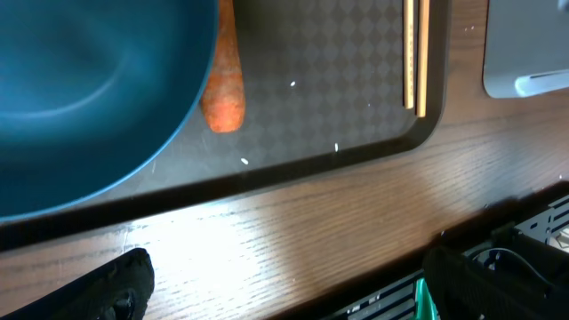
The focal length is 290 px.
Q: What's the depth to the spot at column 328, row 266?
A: about 28.6 cm
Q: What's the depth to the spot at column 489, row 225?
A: about 37.7 cm
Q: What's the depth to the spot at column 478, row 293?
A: about 6.8 cm
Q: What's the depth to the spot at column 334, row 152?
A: about 25.2 cm
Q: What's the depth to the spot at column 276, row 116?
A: about 22.2 cm
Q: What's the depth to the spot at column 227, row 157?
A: about 21.4 cm
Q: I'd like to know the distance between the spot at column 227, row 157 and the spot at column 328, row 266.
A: about 15.4 cm
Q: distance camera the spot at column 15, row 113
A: about 15.7 cm
